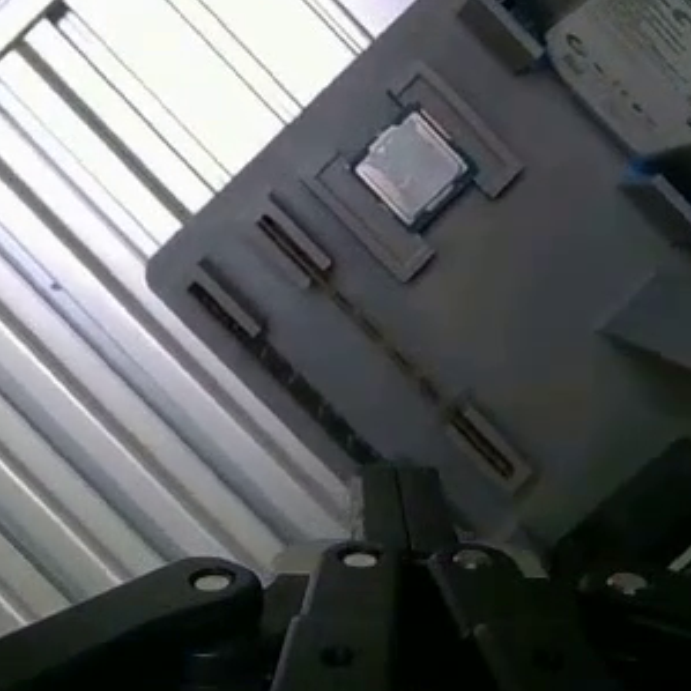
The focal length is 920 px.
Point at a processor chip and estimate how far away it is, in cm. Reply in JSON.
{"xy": [407, 167], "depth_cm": 34.5}
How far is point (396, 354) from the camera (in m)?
0.356
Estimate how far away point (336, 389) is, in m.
0.358
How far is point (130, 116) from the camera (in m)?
0.361
